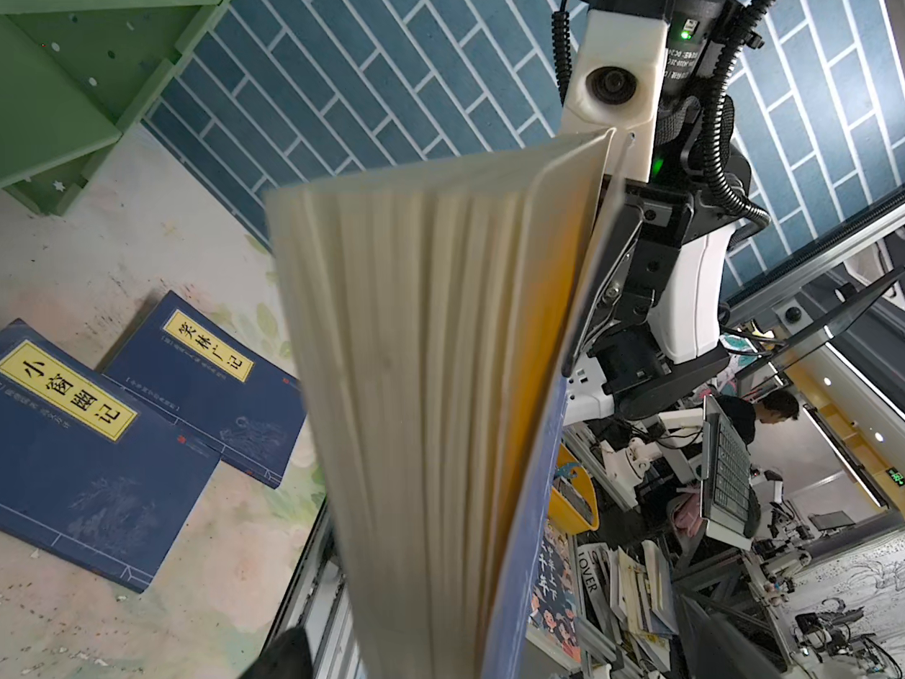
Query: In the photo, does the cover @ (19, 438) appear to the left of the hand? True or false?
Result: True
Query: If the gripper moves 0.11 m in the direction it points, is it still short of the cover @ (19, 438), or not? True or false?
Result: True
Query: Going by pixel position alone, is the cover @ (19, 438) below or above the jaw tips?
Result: Above
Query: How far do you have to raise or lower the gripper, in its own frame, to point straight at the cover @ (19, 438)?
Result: Down: 0.116 m
